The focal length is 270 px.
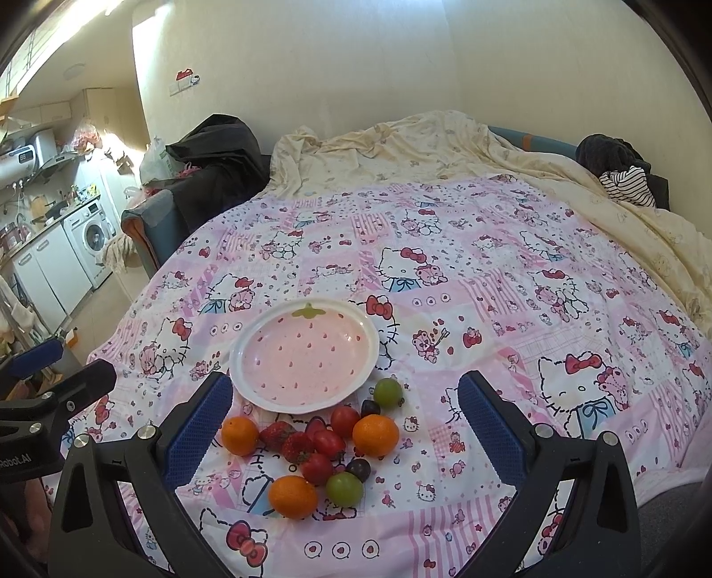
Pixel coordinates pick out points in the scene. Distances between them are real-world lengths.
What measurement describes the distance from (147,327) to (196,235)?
27.4cm

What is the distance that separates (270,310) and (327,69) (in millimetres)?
1563

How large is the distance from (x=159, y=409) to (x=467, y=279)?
494mm

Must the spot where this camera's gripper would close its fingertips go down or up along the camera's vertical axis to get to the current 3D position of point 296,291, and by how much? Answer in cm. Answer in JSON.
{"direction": "up", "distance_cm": 4.3}

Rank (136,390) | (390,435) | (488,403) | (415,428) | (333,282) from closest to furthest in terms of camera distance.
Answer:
(488,403) → (390,435) → (415,428) → (136,390) → (333,282)

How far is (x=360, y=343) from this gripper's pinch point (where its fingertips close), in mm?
239

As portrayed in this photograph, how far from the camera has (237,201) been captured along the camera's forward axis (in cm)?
111.4

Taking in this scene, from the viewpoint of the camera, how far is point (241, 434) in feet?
0.796

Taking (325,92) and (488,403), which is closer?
(488,403)

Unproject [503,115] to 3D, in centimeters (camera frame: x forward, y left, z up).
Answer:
(102.7, -83.3, 94.7)

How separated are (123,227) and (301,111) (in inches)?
50.64

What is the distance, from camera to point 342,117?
1.378 m

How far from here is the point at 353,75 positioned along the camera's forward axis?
1232 millimetres

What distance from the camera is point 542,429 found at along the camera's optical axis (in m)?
0.062

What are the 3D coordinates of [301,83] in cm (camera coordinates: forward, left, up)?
(123.7, 25.3, 123.9)

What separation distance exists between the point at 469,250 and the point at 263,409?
0.448m

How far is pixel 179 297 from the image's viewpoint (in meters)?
0.456

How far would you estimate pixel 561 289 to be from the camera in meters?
0.345

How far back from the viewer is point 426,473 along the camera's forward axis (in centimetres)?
20.3

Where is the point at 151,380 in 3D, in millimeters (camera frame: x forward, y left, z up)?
(318, 285, -125)

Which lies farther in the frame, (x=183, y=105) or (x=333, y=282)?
(x=183, y=105)

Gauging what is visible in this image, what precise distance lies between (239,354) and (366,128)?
154.8 centimetres

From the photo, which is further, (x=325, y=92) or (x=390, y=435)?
(x=325, y=92)

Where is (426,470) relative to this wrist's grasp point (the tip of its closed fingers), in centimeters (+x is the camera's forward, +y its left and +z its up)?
(7.6, -7.3, -12.3)

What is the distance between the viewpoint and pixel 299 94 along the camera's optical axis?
1275mm

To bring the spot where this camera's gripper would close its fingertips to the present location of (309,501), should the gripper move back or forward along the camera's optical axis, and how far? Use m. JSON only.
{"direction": "forward", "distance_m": 0.048}

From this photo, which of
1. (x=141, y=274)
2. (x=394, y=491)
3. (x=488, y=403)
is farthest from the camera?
(x=141, y=274)
